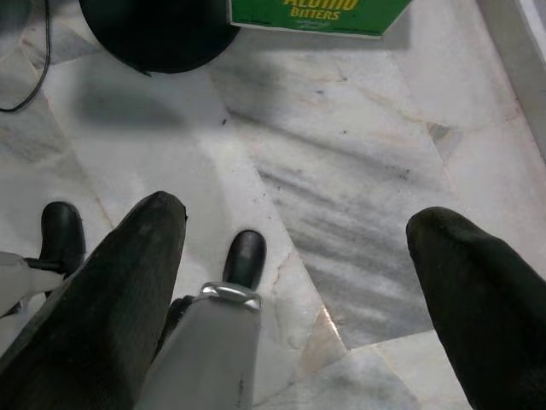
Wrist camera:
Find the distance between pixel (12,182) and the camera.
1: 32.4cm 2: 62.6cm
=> 2
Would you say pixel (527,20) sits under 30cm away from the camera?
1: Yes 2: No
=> 2
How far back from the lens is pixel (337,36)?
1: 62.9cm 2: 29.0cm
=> 1
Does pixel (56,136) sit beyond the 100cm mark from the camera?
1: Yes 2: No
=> 2
